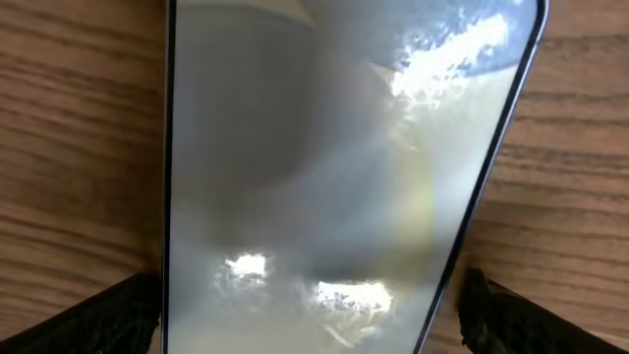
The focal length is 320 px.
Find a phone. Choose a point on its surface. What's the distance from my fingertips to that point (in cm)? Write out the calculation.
Where the fingertips would meet: pixel (312, 290), depth ≈ 9.5 cm
Phone: pixel (341, 97), depth ≈ 7.5 cm
Forward = object depth - fingertip depth = 7.5 - 9.5 = -2.0 cm
Right of the fingertips ≈ 0.7 cm
Down from the fingertips ≈ -5.3 cm
Straight-line distance = √(forward² + right² + down²) = √((-2.0)² + 0.7² + (-5.3)²) = 5.7 cm
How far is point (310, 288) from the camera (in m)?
0.093
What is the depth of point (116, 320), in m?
0.076
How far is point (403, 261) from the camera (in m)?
0.090
